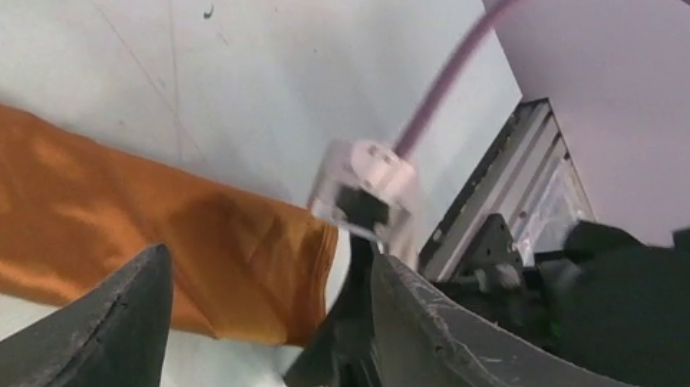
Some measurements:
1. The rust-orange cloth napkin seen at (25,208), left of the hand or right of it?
Hmm, left.
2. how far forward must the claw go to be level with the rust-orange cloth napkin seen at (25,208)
About 90 mm.
